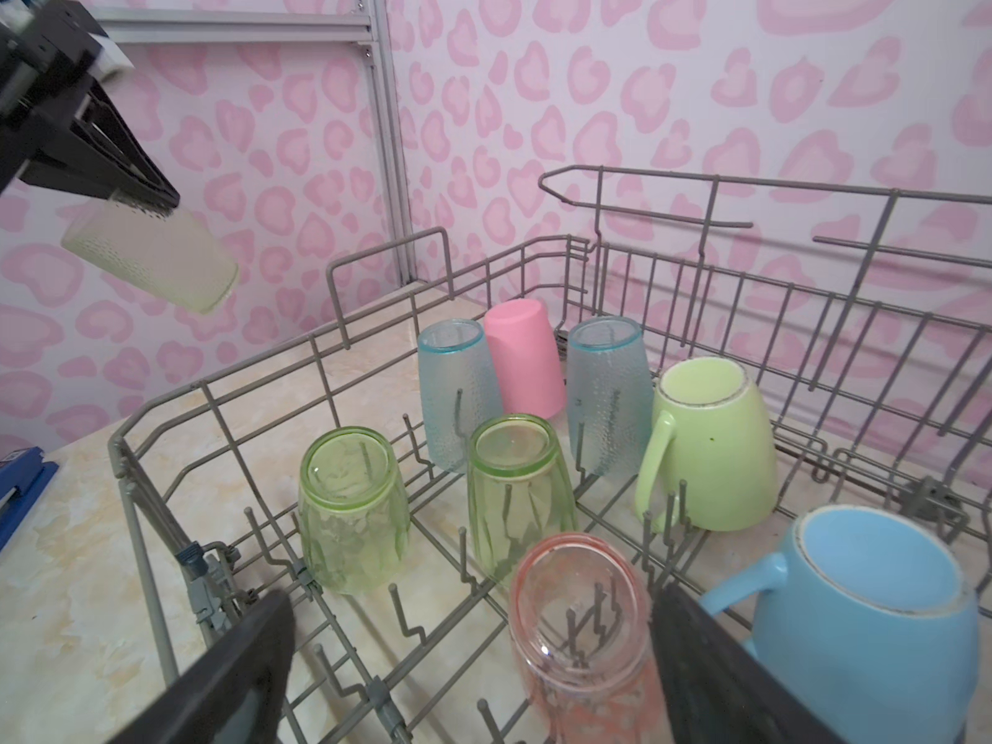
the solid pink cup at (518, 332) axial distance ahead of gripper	0.30 m
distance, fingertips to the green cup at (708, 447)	0.25 m
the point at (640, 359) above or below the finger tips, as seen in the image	above
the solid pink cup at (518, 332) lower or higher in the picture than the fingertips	higher
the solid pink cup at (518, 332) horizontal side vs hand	right
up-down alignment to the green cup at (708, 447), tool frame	down by 0.08 m
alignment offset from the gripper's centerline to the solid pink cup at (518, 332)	right by 0.05 m / down by 0.05 m
